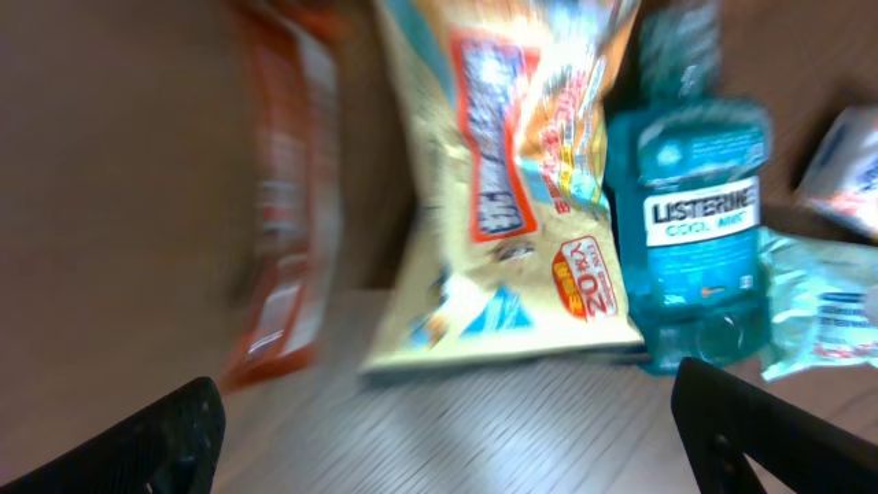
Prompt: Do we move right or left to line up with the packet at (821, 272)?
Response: right

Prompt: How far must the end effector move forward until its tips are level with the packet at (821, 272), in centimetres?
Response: 12.6

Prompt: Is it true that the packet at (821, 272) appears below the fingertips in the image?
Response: no

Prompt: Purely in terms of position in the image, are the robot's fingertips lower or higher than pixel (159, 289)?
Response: lower

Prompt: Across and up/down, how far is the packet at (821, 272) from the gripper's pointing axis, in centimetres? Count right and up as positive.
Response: (19.4, -3.4)

